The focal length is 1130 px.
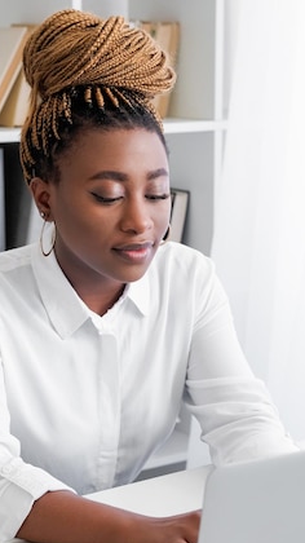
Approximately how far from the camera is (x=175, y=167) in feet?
9.41

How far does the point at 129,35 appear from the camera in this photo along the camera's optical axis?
1.56 m

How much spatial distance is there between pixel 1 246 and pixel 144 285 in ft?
3.04

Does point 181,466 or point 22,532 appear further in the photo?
point 181,466

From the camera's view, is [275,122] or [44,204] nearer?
[44,204]

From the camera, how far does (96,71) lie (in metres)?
1.53

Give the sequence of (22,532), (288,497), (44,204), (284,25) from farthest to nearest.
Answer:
1. (284,25)
2. (44,204)
3. (22,532)
4. (288,497)

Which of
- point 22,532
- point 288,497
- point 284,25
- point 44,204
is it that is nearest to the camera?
point 288,497

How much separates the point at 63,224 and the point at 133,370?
27 centimetres

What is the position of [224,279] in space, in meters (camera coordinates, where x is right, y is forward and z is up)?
(0.16, 2.56, -0.02)

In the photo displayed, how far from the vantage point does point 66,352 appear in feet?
5.35

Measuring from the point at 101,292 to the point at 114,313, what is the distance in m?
0.04

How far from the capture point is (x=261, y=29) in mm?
2467

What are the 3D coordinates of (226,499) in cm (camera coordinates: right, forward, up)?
(7, 100, -20)

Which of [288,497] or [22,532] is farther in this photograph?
[22,532]

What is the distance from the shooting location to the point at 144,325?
1.71 m

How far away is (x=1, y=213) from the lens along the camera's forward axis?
2.54 metres

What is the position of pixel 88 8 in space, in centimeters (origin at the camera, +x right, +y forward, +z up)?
(-17, 294, 68)

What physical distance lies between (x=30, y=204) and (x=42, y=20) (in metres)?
0.42

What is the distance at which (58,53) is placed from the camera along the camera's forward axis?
154cm

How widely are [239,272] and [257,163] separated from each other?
0.81 feet

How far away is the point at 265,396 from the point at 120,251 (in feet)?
1.06

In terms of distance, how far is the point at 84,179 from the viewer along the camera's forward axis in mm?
1518
